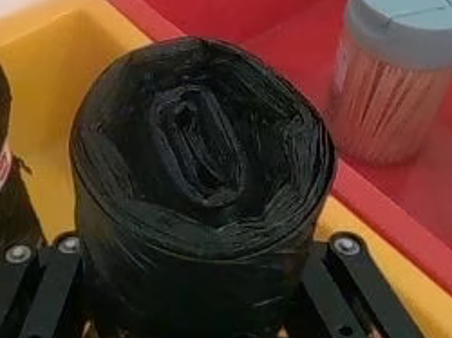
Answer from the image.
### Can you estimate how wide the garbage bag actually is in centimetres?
Something like 3.9 cm.

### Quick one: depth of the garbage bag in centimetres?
It's 11.3 cm away.

